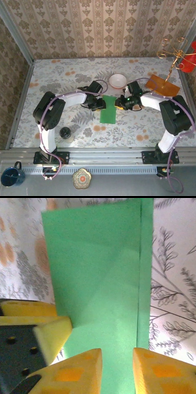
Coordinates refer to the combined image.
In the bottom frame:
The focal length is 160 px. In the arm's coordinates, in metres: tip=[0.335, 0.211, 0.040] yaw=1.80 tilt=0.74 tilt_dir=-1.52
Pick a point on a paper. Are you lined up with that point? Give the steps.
Paper: at (97, 268)
Spot straight below the gripper: (144, 334)
Gap right in the image: about -0.038 m
Gap up in the image: about 0.043 m
Image right, in the arm's axes = (cos(yaw), sin(yaw)) = (cos(1.80), sin(1.80)) = (-0.227, 0.974)
Image up, in the arm's axes = (-sin(yaw), cos(yaw)) = (-0.974, -0.227)
Move = gap right * image right + gap up * image up = -0.038 * (-0.227, 0.974) + 0.043 * (-0.974, -0.227) = (-0.033, -0.047) m
New position = tip + move = (0.335, 0.211) + (-0.033, -0.047) = (0.302, 0.164) m
Length of the move = sqrt((-0.033)^2 + (-0.047)^2) = 0.057 m
Lined up (within 0.02 m)? 0.057 >= 0.02, so no
